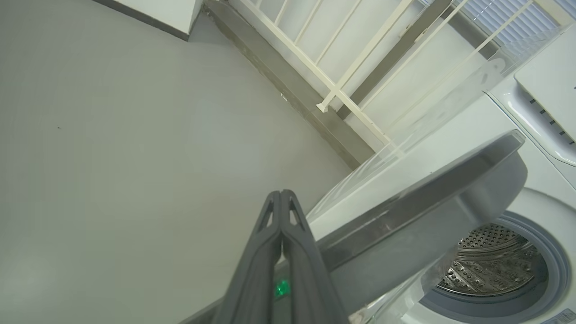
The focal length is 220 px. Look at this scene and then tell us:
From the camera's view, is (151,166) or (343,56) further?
(343,56)

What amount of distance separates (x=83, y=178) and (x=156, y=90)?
41.5 centimetres

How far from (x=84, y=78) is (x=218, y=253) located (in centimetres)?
71.0

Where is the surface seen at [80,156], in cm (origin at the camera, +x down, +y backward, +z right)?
(-0.2, -56.7, -54.8)

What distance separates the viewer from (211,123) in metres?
0.866

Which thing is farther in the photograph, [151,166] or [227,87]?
[227,87]

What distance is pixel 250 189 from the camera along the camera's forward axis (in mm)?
792

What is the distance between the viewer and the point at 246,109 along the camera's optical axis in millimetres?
1033

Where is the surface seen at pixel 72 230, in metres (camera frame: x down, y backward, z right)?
(0.167, -0.479, -0.487)

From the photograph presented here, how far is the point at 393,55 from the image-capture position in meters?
0.968

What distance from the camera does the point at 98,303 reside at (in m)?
0.437

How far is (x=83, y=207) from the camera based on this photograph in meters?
0.512

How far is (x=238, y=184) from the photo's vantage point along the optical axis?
2.550ft

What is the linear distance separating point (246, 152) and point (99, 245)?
0.519 meters

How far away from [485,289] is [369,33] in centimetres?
102.4

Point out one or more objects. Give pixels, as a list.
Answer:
- white railing [339,91]

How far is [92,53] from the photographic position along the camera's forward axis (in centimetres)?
76.2

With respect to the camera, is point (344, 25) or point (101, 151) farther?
point (344, 25)
